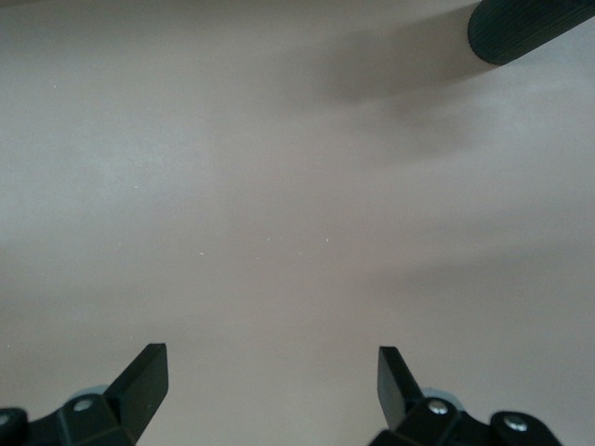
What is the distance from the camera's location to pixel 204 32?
0.519m

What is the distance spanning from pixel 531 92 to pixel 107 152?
64.2 centimetres

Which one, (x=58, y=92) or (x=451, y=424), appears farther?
(x=58, y=92)

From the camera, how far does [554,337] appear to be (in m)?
0.581

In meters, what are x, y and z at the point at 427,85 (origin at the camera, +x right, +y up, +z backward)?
(0.187, 0.205, -0.525)

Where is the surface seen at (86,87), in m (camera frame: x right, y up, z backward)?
(-0.318, 0.205, -0.533)

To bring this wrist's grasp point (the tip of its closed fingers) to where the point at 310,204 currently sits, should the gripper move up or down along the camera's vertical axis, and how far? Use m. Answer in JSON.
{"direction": "up", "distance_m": 0.090}

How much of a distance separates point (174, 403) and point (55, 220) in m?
0.359

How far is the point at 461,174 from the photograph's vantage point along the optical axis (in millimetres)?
544

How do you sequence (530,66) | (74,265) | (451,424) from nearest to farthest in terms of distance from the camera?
1. (451,424)
2. (530,66)
3. (74,265)

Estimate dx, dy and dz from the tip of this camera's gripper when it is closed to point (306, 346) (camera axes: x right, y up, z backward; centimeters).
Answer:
(2.1, -14.0, -42.5)

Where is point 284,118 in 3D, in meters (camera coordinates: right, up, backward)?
(-0.022, 0.158, -0.536)

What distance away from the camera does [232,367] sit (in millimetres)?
597

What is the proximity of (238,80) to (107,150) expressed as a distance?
22.7cm

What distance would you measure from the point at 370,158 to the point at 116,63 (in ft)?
1.319

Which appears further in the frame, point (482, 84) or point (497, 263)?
point (497, 263)

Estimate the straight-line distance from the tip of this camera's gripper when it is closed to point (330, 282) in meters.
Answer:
0.414

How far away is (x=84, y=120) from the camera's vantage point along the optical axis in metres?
0.540

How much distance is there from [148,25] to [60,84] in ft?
0.521

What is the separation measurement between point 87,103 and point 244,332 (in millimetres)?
427

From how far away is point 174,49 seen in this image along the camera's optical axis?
523 mm

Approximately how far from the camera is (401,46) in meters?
0.518

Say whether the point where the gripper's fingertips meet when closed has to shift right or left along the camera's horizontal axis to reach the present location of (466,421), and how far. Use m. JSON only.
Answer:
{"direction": "right", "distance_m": 0.059}

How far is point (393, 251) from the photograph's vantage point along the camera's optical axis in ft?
1.847

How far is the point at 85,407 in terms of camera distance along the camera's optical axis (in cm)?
10.2

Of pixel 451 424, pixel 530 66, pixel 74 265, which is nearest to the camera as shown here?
pixel 451 424

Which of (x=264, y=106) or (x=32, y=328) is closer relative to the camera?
(x=264, y=106)
